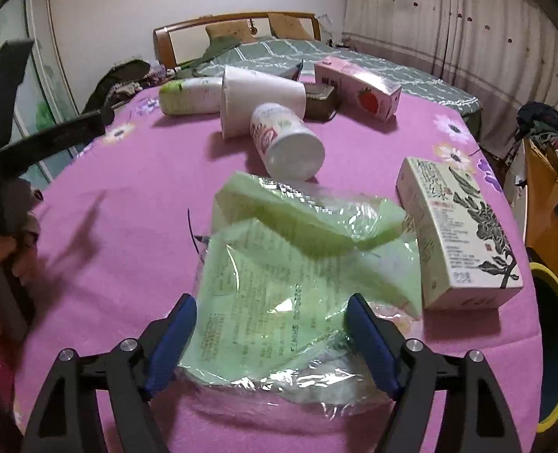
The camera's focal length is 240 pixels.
The real-world distance between pixel [197, 347] and pixel [323, 84] is approximately 327 mm.
Along the camera's viewing axis, pixel [194, 55] is 1661 mm out.
The real-world distance between pixel [461, 315] and pixel [194, 55] is approximately 2433 mm.
Pixel [197, 347] appears at a camera distance of 99 mm.
Of pixel [461, 315] and pixel [99, 364], the camera is closer to pixel [99, 364].
The z-distance from the camera to pixel [196, 312] is 110 mm.
